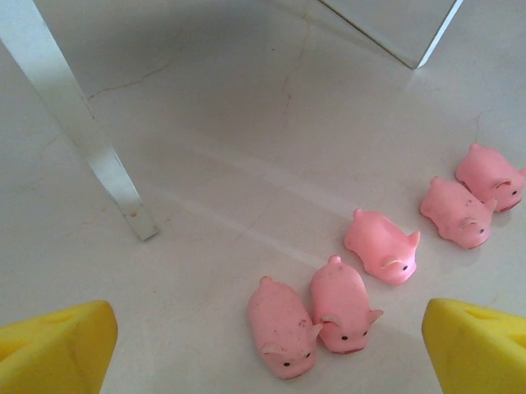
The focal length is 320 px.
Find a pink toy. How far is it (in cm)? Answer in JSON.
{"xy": [386, 250], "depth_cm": 18.2}
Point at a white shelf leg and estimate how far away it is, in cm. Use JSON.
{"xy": [26, 36], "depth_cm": 9.3}
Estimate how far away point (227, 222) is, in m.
0.210
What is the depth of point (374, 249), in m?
0.185
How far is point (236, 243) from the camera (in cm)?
20.3
